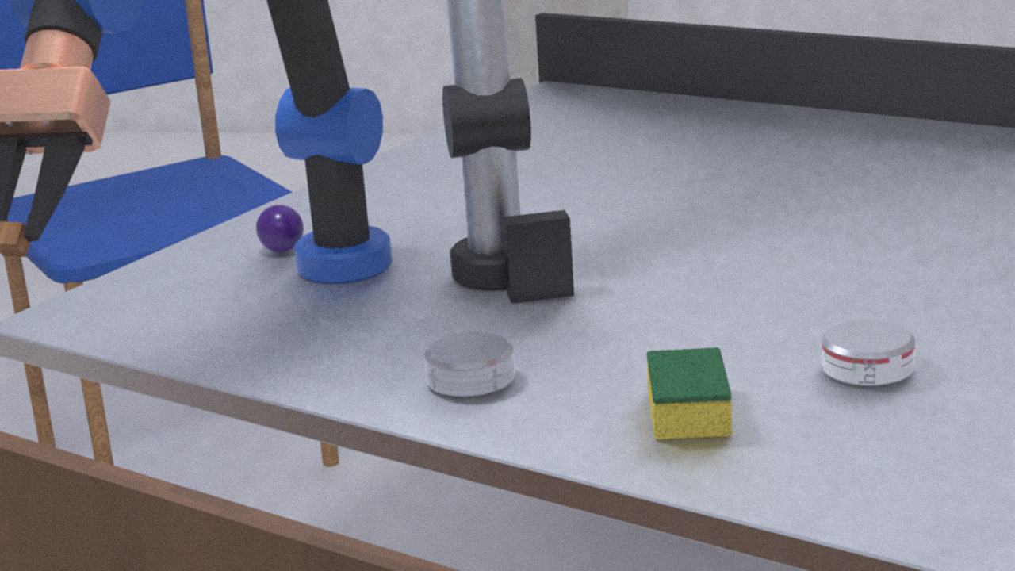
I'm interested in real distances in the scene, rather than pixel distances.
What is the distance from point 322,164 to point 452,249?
0.171 metres

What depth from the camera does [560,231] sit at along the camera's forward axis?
1724 millimetres

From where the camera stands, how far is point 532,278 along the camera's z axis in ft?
5.700

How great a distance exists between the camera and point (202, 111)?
289.1 cm

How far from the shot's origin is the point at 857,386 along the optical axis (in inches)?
58.93

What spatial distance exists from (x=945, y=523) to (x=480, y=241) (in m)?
0.681

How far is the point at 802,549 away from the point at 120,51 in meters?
1.870

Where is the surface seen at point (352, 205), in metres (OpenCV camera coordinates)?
(-0.173, -0.089, 1.827)

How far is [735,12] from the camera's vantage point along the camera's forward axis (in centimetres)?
434.6

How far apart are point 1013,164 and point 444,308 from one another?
0.804 metres

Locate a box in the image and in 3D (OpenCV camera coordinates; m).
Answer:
(538, 256), at (0.032, -0.031, 1.730)

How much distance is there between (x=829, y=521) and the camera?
127.5cm

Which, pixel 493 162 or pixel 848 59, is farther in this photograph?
pixel 848 59

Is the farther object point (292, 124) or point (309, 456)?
point (309, 456)

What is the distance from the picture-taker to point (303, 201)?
6.963ft

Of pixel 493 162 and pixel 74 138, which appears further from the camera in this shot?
pixel 493 162

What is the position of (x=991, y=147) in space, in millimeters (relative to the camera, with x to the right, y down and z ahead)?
(636, -182, 2150)

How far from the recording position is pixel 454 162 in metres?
2.241
